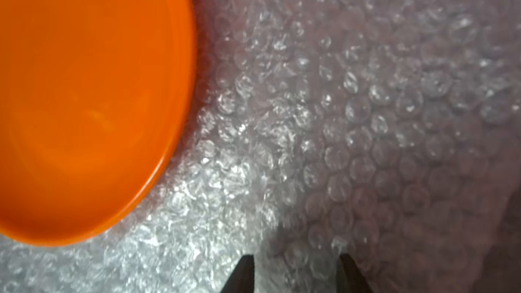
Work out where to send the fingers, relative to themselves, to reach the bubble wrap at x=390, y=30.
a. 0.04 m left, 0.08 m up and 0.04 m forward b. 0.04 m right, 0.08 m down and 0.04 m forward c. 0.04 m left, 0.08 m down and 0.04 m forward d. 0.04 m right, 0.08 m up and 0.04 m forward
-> d
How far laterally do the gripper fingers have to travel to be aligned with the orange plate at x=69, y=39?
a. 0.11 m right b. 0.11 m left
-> b
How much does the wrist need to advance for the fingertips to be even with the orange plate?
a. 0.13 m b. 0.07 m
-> b
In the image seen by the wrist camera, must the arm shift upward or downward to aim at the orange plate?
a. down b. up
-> b
